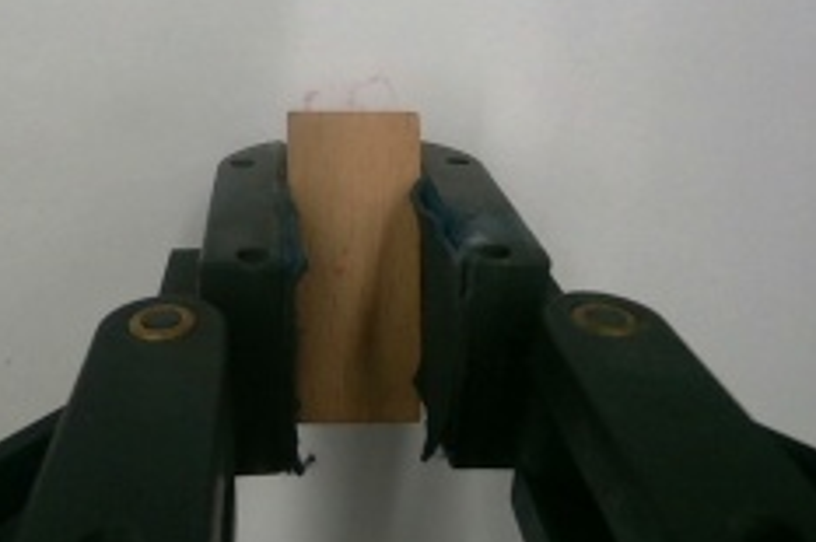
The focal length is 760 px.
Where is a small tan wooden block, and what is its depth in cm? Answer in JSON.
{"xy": [351, 148], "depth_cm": 9.5}
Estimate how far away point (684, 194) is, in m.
0.109
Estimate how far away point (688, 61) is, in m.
0.109
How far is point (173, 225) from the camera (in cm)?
10.9
